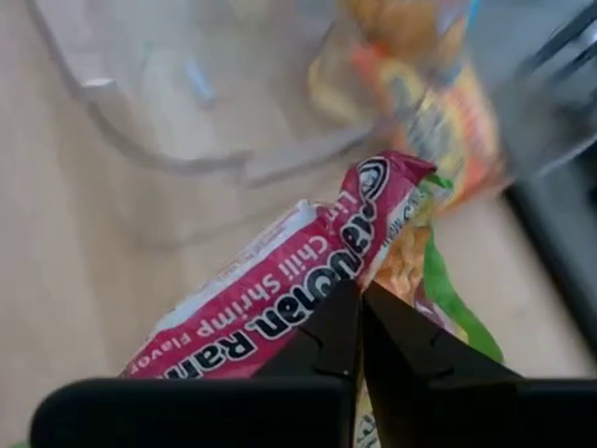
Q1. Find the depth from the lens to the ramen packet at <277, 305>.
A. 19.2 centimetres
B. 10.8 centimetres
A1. B

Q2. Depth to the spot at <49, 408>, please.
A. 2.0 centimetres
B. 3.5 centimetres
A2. B

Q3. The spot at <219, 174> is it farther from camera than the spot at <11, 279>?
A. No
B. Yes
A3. B

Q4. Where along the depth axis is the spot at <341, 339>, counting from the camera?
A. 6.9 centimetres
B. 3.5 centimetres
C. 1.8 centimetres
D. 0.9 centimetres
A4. A

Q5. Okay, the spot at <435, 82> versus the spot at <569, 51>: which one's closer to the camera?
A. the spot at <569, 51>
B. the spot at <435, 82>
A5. B

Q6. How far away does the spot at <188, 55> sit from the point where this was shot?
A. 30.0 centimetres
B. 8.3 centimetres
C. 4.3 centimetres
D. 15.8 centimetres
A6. A

